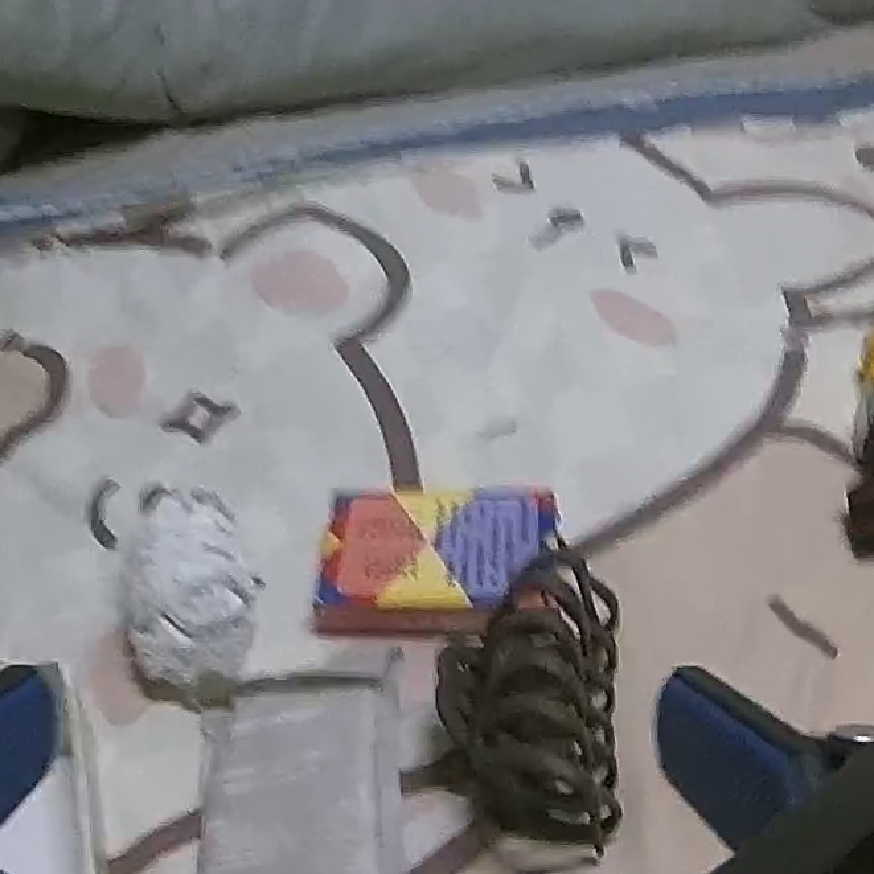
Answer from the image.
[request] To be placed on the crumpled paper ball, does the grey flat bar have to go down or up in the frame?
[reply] Up.
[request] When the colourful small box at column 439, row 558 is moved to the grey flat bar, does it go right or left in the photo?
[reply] Left.
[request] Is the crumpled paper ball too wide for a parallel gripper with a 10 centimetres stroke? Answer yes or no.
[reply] No.
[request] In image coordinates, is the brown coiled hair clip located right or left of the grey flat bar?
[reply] Right.
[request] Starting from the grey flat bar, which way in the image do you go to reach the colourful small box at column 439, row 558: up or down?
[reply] Up.
